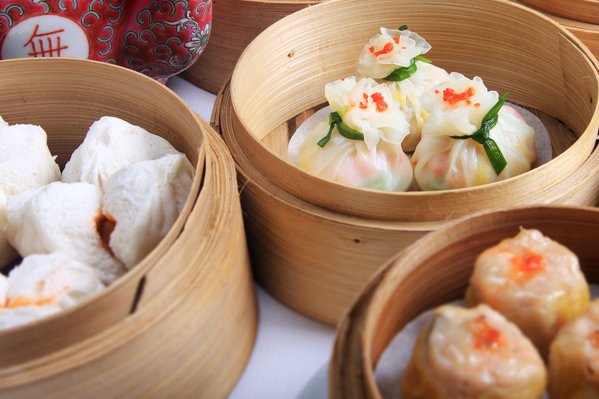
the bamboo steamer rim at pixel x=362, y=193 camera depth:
42.8cm
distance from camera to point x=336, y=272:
44.9cm
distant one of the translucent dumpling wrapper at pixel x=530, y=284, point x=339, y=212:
point x=339, y=212
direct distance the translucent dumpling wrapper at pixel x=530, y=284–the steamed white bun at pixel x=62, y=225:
17.8cm
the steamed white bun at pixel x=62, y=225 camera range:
42.1cm
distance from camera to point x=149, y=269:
39.1cm
